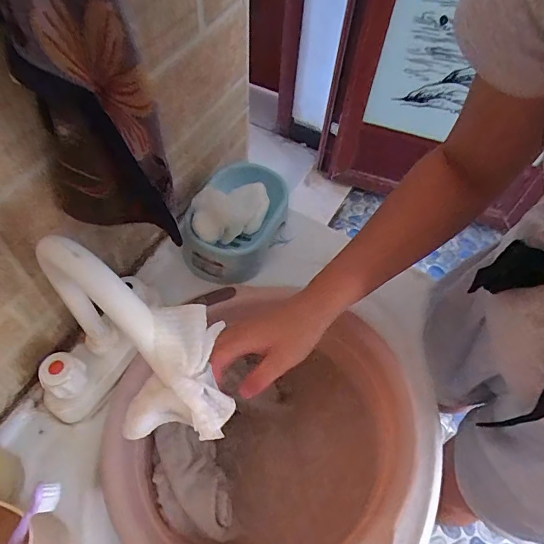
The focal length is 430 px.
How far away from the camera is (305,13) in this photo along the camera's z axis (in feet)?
4.958

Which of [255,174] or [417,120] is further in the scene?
[417,120]

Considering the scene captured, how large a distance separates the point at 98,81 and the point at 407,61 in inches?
45.14

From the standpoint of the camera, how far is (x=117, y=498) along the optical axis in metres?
0.399

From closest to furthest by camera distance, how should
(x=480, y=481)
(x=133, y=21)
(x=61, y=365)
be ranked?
(x=133, y=21), (x=61, y=365), (x=480, y=481)

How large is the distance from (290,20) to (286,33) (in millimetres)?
43

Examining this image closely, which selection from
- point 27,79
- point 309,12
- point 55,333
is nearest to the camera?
point 27,79

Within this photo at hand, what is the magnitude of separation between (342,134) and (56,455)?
132.7 centimetres

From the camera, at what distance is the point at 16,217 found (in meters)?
0.348

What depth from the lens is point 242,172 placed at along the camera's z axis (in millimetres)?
585

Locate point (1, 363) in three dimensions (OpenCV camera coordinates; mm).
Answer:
(-263, 89, 409)

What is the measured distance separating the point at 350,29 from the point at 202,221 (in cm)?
99.2

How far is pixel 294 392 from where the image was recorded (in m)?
0.514

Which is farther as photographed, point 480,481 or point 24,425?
point 480,481

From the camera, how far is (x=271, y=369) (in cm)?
39.8

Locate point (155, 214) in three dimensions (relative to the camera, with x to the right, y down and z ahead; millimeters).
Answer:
(-118, -58, 430)

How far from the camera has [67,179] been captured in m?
0.349

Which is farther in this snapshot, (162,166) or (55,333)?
(55,333)

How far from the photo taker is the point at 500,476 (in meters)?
0.504

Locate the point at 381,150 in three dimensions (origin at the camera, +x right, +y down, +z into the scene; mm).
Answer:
(362, -405, 1460)

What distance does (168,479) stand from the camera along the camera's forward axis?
0.435 m

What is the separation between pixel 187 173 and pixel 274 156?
1301 mm

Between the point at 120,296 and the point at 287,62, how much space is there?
1.602 metres
